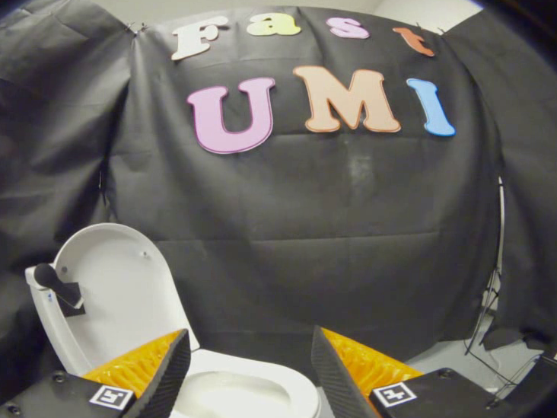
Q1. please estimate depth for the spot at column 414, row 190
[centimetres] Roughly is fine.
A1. Approx. 73 cm

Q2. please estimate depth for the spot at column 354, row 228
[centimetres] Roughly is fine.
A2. Approx. 74 cm

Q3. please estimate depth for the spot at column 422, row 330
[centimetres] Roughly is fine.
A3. Approx. 73 cm

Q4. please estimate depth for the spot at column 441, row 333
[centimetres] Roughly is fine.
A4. Approx. 73 cm

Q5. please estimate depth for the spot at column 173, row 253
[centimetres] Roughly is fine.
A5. Approx. 77 cm

